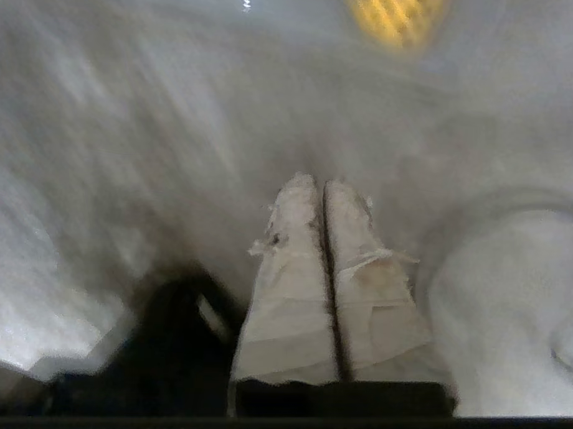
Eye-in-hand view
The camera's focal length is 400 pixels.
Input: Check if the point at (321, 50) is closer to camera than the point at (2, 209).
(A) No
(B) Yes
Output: (B)
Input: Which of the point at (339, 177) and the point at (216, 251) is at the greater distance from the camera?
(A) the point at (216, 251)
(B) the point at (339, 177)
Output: (A)
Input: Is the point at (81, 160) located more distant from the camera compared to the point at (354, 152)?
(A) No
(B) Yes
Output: (B)
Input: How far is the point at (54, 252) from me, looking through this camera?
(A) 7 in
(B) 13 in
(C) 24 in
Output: (C)
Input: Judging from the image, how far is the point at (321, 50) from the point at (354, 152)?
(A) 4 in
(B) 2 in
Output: (A)
